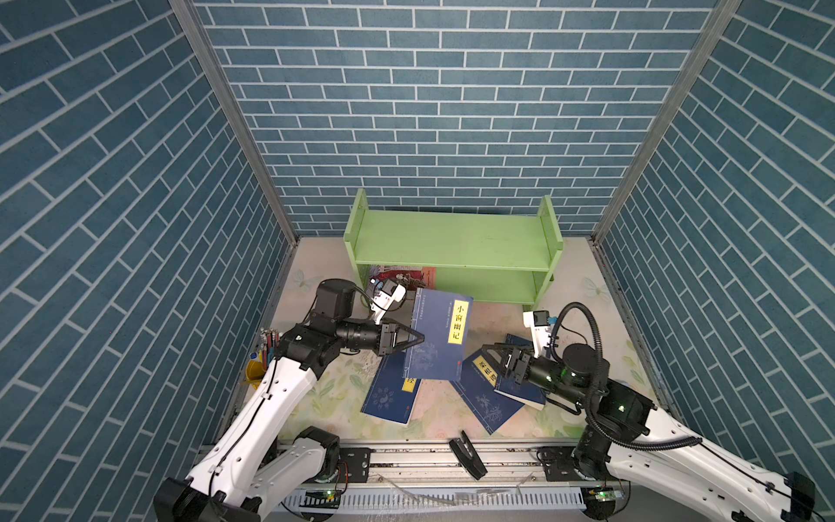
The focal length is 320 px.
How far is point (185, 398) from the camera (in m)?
0.73
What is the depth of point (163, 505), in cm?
37.3
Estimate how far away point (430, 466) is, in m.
0.77
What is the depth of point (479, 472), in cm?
72.2
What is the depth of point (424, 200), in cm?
115.4
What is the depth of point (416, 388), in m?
0.85
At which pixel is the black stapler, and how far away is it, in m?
(465, 451), 0.760 m
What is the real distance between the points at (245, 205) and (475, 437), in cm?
93.7
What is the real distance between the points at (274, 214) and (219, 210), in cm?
30.6
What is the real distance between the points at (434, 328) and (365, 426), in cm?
35.1
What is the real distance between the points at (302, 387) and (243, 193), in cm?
73.4
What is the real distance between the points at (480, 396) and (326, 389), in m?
0.42
